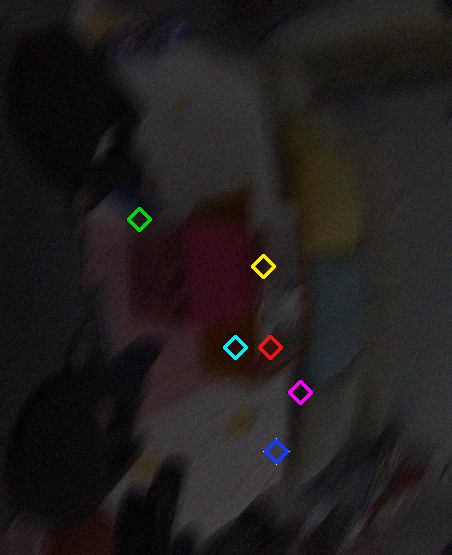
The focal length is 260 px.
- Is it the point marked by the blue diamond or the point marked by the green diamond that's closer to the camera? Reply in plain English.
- The point marked by the green diamond, by the look of it.
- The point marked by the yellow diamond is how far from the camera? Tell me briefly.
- Maybe 33.9 cm.
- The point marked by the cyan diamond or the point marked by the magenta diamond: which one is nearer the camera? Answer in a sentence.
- That would be the point marked by the cyan diamond.
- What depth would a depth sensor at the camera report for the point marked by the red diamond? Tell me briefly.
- Close to 43.8 cm.
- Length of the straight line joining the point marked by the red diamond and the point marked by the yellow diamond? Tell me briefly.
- Best guess: 17.3 cm.
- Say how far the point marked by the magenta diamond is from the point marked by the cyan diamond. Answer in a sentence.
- It comes to 47.3 cm.
